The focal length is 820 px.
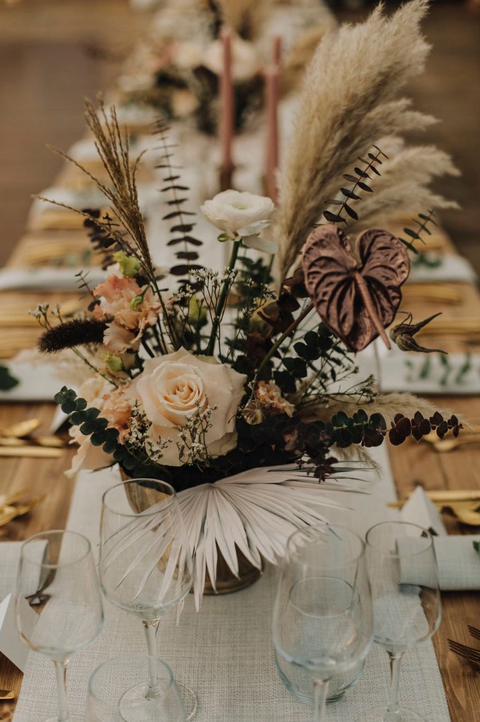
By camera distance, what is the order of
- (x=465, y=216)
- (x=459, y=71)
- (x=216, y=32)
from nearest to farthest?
1. (x=216, y=32)
2. (x=465, y=216)
3. (x=459, y=71)

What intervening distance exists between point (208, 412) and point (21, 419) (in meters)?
0.71

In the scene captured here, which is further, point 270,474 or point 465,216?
point 465,216

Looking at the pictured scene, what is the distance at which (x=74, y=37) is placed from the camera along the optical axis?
720 centimetres

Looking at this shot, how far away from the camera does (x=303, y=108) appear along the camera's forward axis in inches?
37.2

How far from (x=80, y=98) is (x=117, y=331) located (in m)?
5.03

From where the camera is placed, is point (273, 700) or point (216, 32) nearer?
point (273, 700)

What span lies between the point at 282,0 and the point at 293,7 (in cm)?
9

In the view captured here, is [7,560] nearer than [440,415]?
No

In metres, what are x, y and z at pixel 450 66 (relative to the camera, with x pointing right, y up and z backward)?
(1.72, 2.41, -6.70)

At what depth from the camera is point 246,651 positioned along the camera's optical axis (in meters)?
0.98

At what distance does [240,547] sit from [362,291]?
0.33m

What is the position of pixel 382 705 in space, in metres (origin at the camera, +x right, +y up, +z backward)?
(0.16, -0.38, -0.91)

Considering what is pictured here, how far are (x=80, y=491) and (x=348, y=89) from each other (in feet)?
2.42

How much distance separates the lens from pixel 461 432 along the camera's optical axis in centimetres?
148

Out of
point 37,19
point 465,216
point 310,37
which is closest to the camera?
point 310,37

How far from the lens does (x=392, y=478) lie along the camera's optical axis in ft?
4.41

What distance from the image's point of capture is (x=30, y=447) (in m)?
1.44

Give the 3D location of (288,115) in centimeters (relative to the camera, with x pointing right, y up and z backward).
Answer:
(18, 90, -302)

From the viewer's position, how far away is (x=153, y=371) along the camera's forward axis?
0.93 meters

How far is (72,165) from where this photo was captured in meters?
2.84

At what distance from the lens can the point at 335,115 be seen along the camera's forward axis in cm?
91

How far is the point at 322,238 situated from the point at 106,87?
513 centimetres
